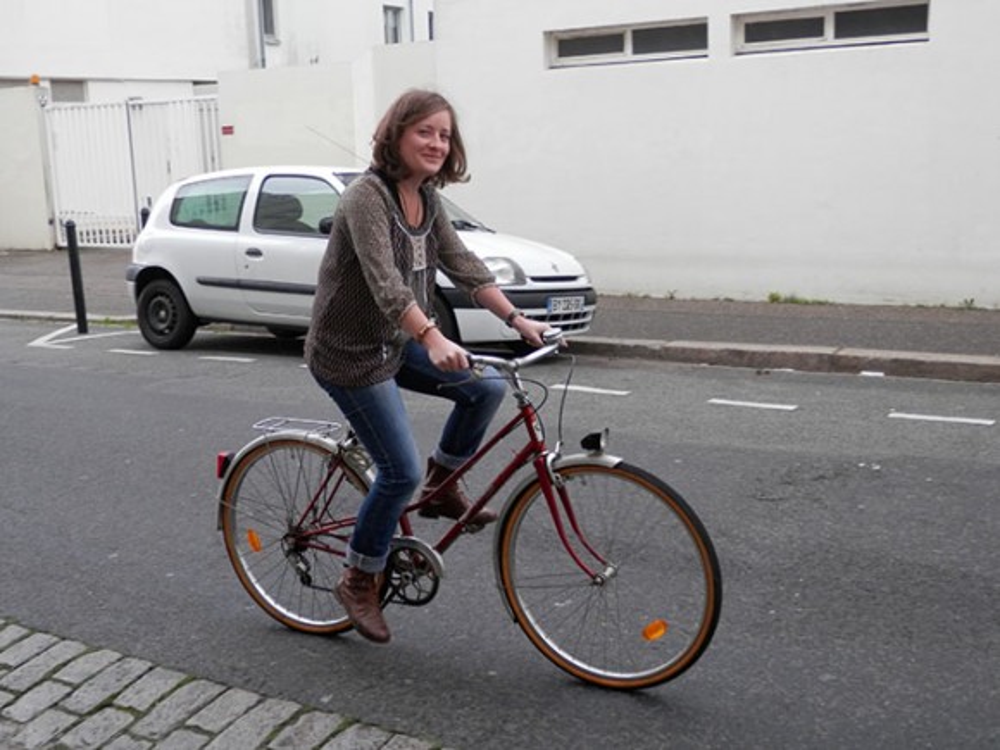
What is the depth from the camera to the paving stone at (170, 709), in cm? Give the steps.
Edges: (139, 736), (210, 682)
Actual size across the view ≈ 27.8 cm
Size in pixels = √((210 − 139)² + (736 − 682)²) = 89 px
Focal length ≈ 1290 px
Depth = focal length × actual size ÷ size in pixels = 1290 × 27.8 ÷ 89 = 402.9 cm
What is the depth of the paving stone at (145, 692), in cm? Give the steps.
Edges: (113, 702), (186, 675)
Actual size across the view ≈ 25.0 cm
Size in pixels = √((186 − 113)² + (702 − 675)²) = 78 px
Depth = focal length × actual size ÷ size in pixels = 1290 × 25.0 ÷ 78 = 413.5 cm
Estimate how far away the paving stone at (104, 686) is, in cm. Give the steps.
Edges: (70, 711), (139, 660)
Actual size across the view ≈ 28.1 cm
Size in pixels = √((139 − 70)² + (711 − 660)²) = 86 px
Depth = focal length × actual size ÷ size in pixels = 1290 × 28.1 ÷ 86 = 421.5 cm
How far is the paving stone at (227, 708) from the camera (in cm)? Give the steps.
Edges: (186, 724), (259, 696)
Actual size across the view ≈ 24.0 cm
Size in pixels = √((259 − 186)² + (724 − 696)²) = 78 px
Depth = focal length × actual size ÷ size in pixels = 1290 × 24.0 ÷ 78 = 396.9 cm
